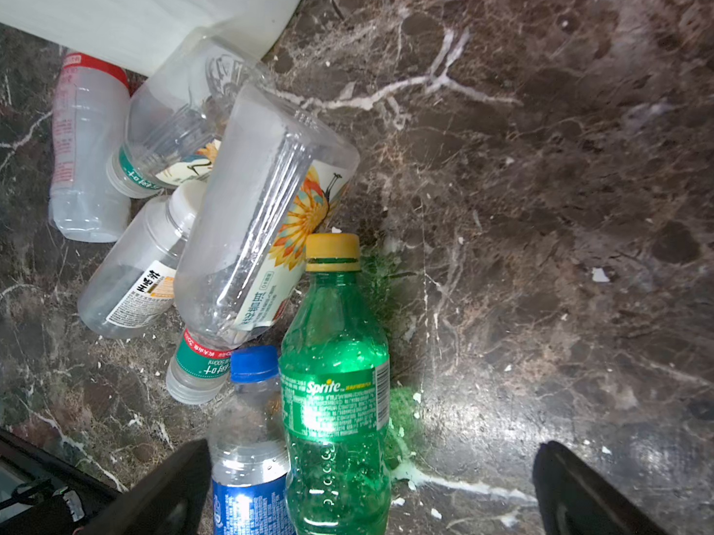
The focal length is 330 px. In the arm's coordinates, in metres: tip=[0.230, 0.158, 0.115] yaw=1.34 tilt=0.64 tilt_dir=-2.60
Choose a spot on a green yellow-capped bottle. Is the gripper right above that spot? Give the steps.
Green yellow-capped bottle: at (336, 357)
Spot straight below the gripper: (456, 360)
Gap right in the image ≈ -0.047 m
Gap up in the image ≈ 0.007 m
Image right, in the arm's axes = (cos(yaw), sin(yaw)) = (cos(1.34), sin(1.34)) = (0.229, 0.973)
Image up, in the arm's axes = (-sin(yaw), cos(yaw)) = (-0.973, 0.229)
Move = gap right × image right + gap up × image up = -0.047 × (0.229, 0.973) + 0.007 × (-0.973, 0.229) = (-0.018, -0.044) m
Target = tip + move = (0.230, 0.158) + (-0.018, -0.044) = (0.212, 0.114) m
Distance to move = √((-0.018)² + (-0.044)²) = 0.048 m
Lined up (within 0.02 m)? 0.048 ≥ 0.02, so no
